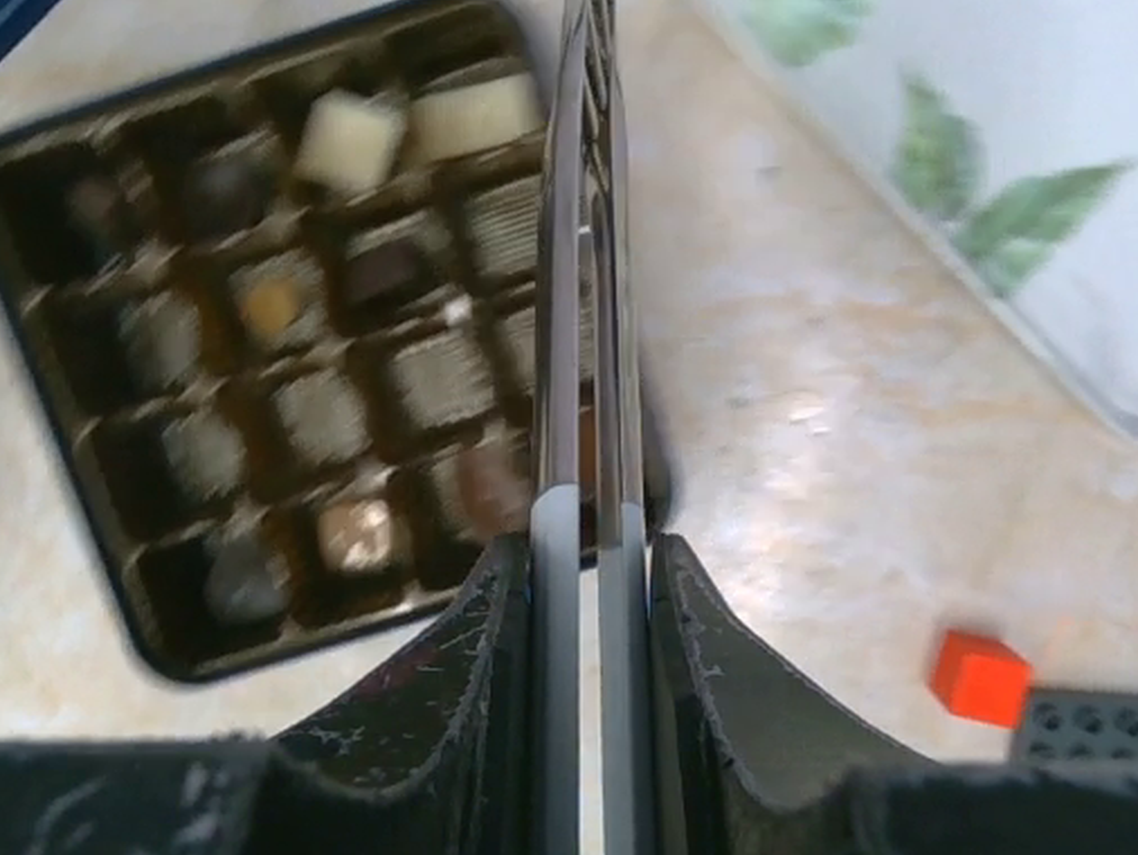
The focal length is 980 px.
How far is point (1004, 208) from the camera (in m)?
0.349
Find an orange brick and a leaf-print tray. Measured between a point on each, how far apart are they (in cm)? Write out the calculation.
Orange brick: at (979, 680), depth ≈ 35.1 cm
Leaf-print tray: at (952, 5), depth ≈ 33.8 cm
Gap across the image ≈ 24.0 cm
Depth gap = 35.1 - 33.8 = 1.3 cm
Straight-line distance = √(gap across the image² + depth gap²) = √(24.0² + 1.3²) = 24.0 cm
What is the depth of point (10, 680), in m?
0.369
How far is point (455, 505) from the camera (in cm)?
34.2
